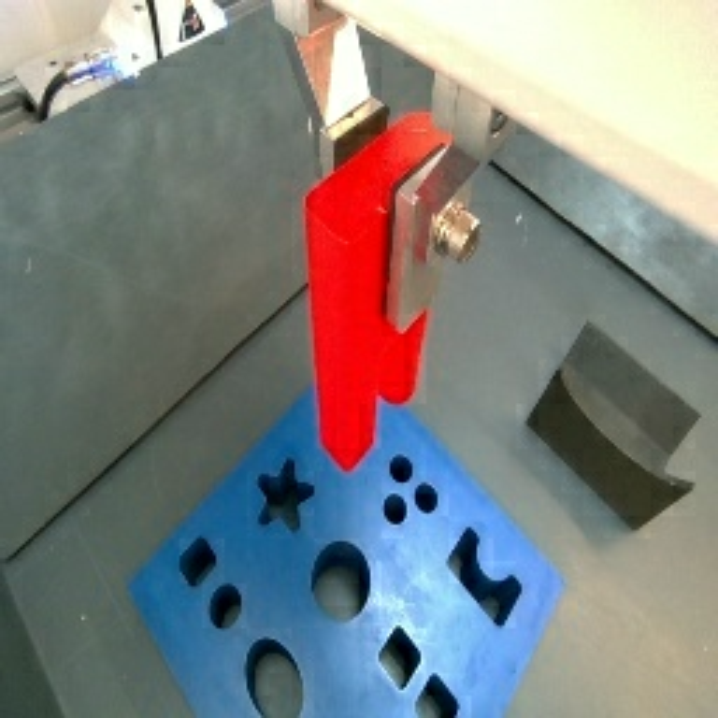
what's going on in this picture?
a metal gripper is holding a red piece above a blue board with variously shaped holes, with a dark curved block lying off to the side.
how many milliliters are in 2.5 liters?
there are 2500 milliliters in 2.5 liters.
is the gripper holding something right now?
yes, it is
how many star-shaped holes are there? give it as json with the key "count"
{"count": 1}
what is distance of pixel x=63, y=581 to the camera
I need it in inches.
13.9
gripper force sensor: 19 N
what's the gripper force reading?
19 N
